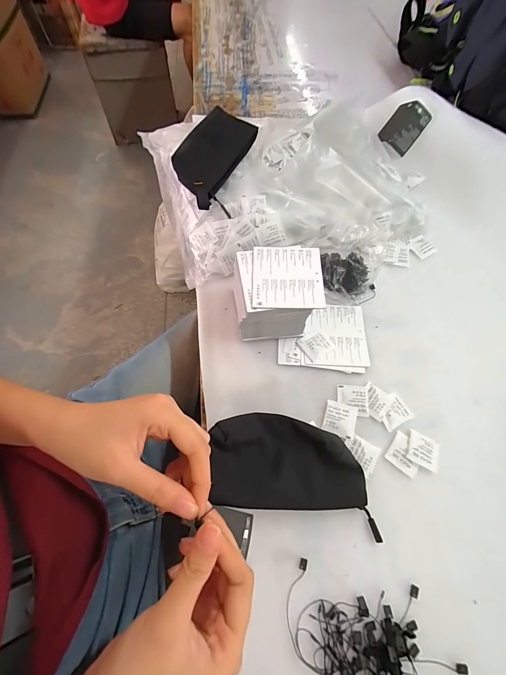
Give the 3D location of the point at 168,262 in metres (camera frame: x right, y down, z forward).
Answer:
(-0.341, -0.303, 1.228)

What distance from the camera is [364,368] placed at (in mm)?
426

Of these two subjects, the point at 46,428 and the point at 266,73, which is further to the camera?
the point at 266,73

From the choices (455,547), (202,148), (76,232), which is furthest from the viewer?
(76,232)

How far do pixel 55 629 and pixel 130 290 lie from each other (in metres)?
1.256

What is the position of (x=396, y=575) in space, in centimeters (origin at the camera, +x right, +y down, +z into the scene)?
(15.2, 25.2, 32.1)

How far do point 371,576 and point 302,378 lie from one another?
226 mm

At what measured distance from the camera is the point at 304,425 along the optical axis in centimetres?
35.2

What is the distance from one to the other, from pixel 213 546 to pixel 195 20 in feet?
4.673

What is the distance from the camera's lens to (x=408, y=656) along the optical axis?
29.1cm

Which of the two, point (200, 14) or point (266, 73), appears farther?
point (200, 14)

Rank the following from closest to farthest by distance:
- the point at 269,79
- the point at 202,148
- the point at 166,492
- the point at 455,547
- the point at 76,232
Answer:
the point at 166,492 → the point at 455,547 → the point at 202,148 → the point at 269,79 → the point at 76,232

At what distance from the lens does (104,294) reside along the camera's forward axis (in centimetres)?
132.9

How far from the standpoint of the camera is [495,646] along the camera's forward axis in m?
0.302

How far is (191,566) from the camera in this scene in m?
0.186

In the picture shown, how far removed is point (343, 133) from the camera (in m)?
0.634

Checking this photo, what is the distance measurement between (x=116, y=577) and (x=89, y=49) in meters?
2.129

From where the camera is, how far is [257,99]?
772 millimetres

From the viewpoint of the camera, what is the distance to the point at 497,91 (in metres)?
0.662

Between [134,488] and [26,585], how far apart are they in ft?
0.434

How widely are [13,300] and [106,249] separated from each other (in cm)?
45.3

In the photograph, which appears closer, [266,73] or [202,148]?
[202,148]

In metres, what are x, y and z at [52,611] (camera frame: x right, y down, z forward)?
(-0.158, 0.215, 0.238)
